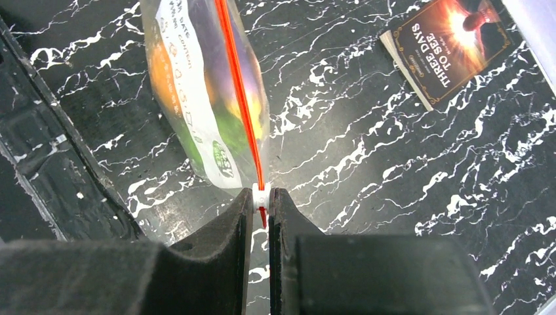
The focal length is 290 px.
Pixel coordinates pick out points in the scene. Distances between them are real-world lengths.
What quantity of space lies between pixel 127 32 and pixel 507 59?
0.62m

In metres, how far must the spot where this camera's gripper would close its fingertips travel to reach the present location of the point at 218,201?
0.25

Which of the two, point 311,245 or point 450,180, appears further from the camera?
point 450,180

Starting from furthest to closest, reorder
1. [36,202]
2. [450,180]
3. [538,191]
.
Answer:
[538,191] → [450,180] → [36,202]

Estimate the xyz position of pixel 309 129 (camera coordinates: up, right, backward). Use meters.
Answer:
(0.045, 0.045, -0.417)

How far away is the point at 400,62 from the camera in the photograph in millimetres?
445

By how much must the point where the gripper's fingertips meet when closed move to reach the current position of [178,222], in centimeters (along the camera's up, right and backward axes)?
(-6.5, -12.4, -22.6)

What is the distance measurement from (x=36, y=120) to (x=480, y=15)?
68.6 cm

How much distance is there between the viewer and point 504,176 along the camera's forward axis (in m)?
0.48

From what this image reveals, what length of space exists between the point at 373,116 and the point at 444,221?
8.07 inches

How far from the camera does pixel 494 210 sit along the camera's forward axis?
1.546ft

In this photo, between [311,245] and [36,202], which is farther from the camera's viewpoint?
[36,202]

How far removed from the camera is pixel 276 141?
1.335ft

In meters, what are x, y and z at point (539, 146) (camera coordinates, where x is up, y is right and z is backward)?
(0.025, 0.461, -0.497)

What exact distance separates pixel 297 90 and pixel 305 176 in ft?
0.41

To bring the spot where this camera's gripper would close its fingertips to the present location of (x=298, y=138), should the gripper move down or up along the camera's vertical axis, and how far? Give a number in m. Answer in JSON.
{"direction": "up", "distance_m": 0.049}

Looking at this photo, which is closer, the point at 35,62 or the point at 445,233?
the point at 35,62

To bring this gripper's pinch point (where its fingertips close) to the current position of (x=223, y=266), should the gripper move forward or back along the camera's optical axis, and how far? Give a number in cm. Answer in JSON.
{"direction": "back", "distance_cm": 8.7}

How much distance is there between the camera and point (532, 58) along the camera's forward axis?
505 millimetres

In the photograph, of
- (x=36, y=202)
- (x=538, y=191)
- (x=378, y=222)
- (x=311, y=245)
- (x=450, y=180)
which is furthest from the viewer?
(x=538, y=191)

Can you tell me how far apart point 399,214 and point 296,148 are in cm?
19.1

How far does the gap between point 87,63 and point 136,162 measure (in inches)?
5.62

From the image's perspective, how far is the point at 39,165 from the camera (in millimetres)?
349

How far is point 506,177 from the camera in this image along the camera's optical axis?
48.0 cm

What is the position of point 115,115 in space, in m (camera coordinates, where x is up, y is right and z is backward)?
(0.058, -0.212, -0.368)

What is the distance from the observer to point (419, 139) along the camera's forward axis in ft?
1.48

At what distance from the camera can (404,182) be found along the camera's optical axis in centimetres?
44.2
